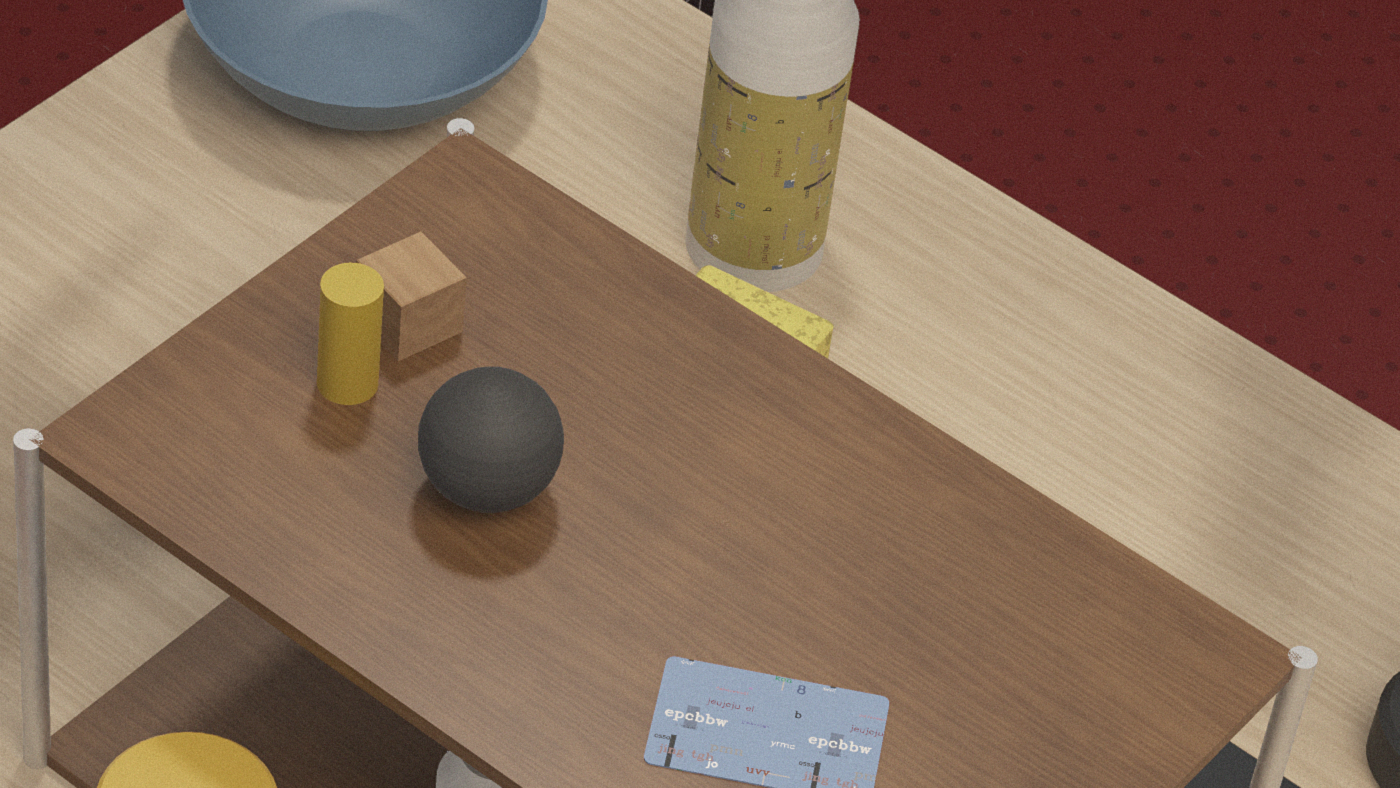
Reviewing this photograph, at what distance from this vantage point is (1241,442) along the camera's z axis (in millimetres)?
1998

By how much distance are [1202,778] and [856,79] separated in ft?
5.50

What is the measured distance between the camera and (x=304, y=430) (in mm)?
1677

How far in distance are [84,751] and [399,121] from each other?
0.40 meters

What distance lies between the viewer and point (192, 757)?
1.65 meters

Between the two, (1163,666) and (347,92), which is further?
(347,92)

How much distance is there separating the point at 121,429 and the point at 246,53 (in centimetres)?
47.8

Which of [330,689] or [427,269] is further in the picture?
[330,689]

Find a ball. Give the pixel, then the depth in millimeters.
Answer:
(490, 439), 1614 millimeters

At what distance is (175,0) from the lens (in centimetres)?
345.0

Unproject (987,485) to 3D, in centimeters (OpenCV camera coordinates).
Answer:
(11.5, 3.6, 169.0)

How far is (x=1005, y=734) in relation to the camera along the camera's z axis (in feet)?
5.25

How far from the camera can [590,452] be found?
168.3 centimetres

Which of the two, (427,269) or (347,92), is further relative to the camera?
(347,92)

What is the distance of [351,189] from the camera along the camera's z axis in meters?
2.06

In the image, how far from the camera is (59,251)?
6.611ft

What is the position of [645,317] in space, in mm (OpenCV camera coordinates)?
(-22, -31, 1739)

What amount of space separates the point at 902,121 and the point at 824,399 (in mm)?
1731

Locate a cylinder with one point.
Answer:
(349, 333)
